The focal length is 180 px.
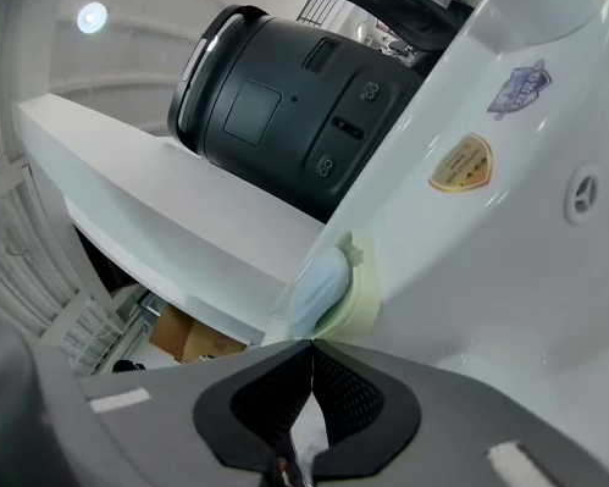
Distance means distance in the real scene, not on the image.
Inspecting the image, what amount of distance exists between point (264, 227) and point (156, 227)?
7.96 inches

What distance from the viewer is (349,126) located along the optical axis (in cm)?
41.3

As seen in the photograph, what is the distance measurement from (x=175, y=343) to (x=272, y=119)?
1362 millimetres

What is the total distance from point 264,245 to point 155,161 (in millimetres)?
351

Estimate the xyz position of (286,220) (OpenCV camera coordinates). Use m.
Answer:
(-0.041, -0.052, 0.416)

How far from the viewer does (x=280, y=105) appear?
0.417 metres

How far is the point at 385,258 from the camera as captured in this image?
11.0cm

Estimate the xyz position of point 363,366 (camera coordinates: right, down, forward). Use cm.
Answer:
(2.6, 5.6, 7.1)

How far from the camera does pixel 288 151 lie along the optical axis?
1.517 ft

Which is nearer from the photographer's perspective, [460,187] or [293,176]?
[460,187]

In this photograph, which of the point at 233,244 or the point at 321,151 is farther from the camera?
the point at 321,151

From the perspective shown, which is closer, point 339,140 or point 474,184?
point 474,184

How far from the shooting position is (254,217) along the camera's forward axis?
0.372m

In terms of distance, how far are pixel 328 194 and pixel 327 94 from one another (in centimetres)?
25.8

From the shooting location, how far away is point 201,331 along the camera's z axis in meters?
1.116

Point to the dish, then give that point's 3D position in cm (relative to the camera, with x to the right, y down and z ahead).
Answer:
(344, 292), at (2.7, 3.3, 11.9)

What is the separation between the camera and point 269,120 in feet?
1.430

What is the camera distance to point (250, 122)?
1.458ft
